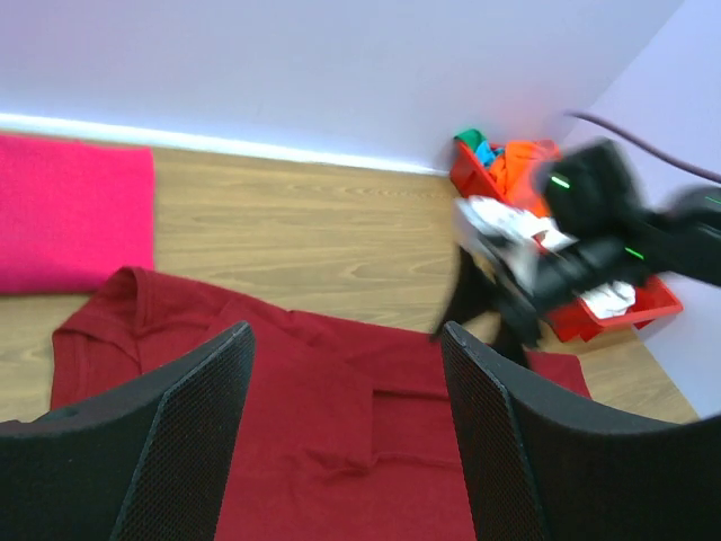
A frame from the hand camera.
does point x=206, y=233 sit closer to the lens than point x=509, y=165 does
yes
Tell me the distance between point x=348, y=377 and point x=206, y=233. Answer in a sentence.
In the real scene, point x=348, y=377 and point x=206, y=233 are separated by 0.251 m, point to point.
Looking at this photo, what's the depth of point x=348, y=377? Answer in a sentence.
Along the camera's viewing axis, point x=348, y=377 is 0.499 m out.
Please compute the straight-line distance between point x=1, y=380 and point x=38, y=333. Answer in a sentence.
A straight line from point x=1, y=380 to point x=38, y=333 would be 0.049 m long.
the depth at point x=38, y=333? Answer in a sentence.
The depth of point x=38, y=333 is 0.397 m.
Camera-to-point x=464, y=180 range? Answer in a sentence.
Along the camera's viewing axis, point x=464, y=180 is 0.859 m out.
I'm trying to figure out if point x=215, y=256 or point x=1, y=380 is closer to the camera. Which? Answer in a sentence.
Of point x=215, y=256 and point x=1, y=380, the lower depth value goes to point x=1, y=380.
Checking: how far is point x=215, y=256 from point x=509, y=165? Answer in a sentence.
The vector from point x=215, y=256 to point x=509, y=165 has a length of 0.565 m.
